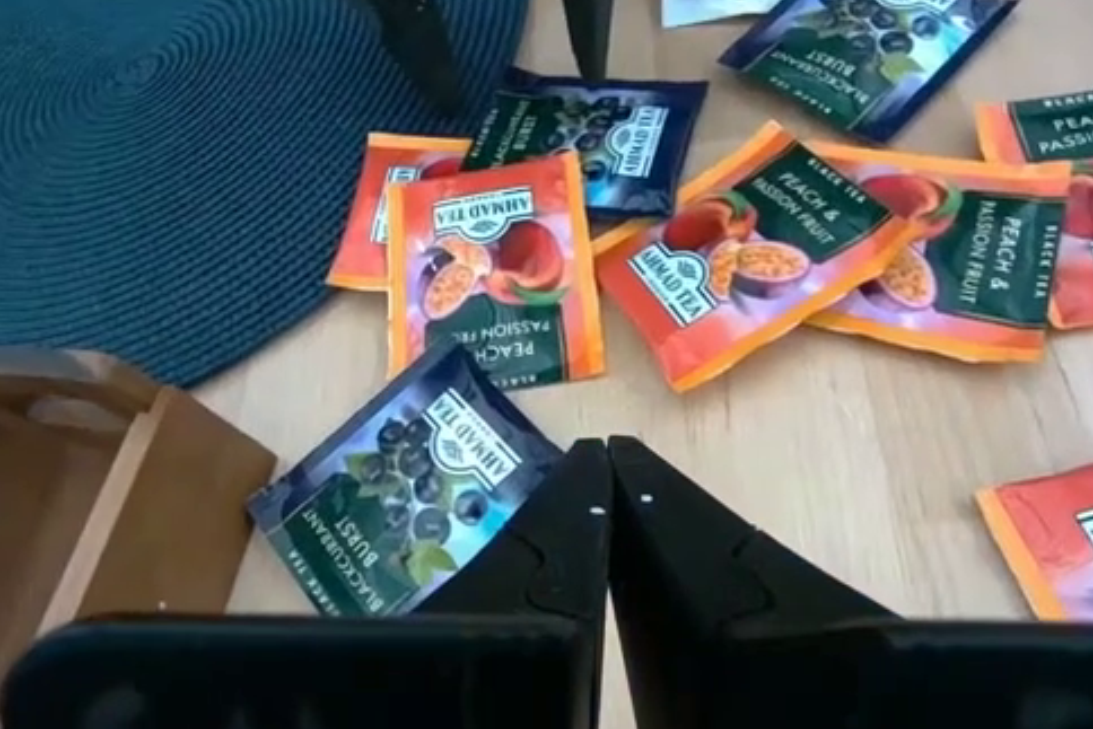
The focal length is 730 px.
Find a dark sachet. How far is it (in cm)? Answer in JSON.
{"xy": [610, 118], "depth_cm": 24.8}
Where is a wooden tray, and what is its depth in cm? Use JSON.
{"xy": [53, 513], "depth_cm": 21.9}
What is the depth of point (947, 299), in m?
0.19
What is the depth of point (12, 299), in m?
0.28
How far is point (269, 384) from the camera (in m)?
0.24
